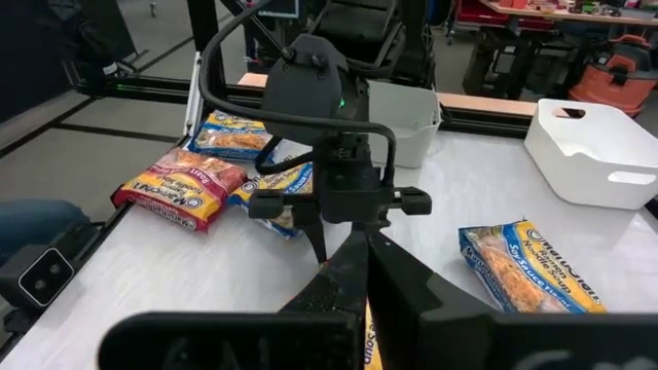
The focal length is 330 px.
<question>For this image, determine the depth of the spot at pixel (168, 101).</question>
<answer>657 mm.</answer>
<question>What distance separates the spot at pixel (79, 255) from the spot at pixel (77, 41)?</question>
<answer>454 mm.</answer>
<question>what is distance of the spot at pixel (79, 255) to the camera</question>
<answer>345 mm.</answer>
